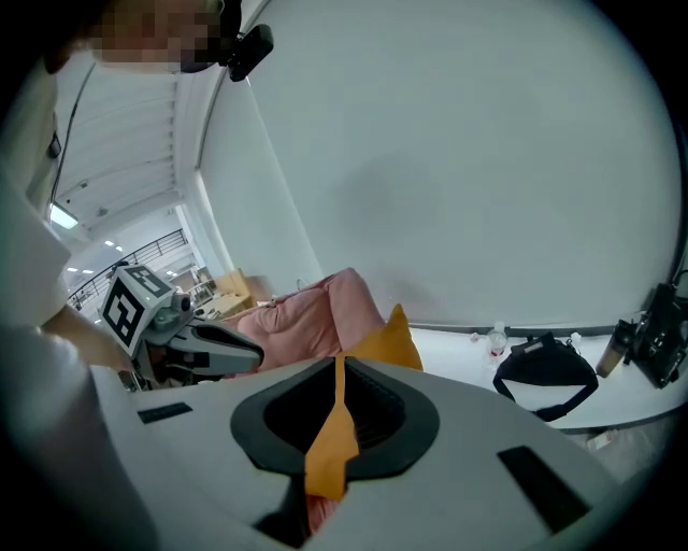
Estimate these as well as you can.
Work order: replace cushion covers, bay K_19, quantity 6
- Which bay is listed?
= The bay listed is K_19.
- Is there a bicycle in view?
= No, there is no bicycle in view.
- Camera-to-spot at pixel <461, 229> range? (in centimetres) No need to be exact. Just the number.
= 44
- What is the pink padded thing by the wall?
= It looks like a pink sofa or cushioned seat.
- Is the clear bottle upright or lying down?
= The clear bottle is standing upright.
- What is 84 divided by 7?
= 84 divided by 7 is 12.
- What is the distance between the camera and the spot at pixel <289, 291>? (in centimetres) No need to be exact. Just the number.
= 127
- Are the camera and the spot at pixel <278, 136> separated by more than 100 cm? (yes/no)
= no
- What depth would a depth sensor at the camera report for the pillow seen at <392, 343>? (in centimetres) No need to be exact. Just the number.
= 29
